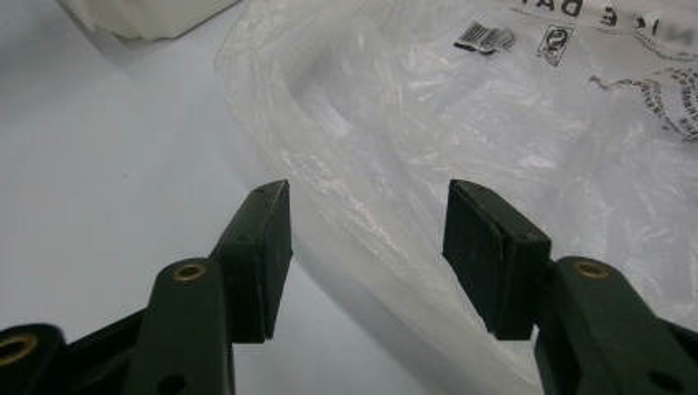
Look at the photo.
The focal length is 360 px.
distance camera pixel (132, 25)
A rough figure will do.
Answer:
29 centimeters
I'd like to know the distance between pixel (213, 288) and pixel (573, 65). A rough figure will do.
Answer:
22 centimeters
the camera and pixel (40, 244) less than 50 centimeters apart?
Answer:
Yes
